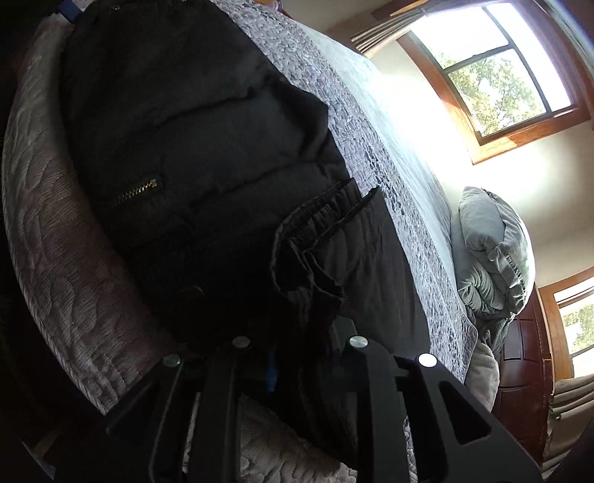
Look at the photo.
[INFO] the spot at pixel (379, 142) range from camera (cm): 61.0
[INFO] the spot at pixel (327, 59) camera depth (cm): 58.3
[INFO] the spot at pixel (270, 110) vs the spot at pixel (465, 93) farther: spot at pixel (465, 93)
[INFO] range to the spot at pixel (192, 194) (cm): 12.9
